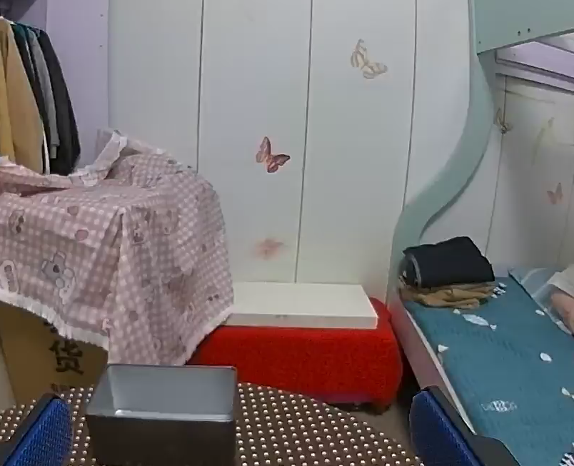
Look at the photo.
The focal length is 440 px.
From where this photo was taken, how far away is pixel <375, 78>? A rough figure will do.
158 cm
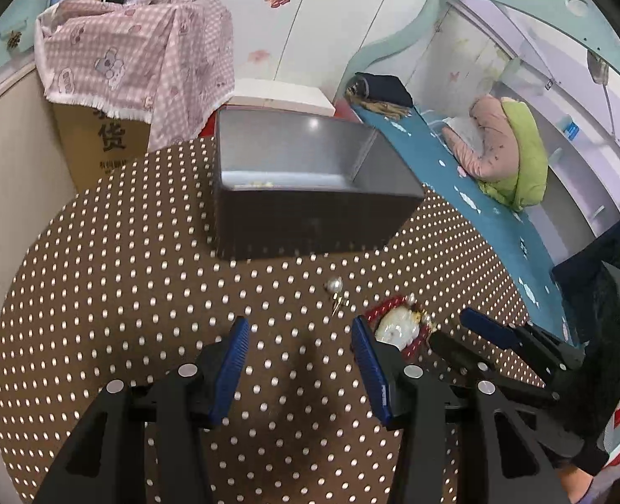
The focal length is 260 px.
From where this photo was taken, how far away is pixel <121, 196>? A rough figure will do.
17 cm
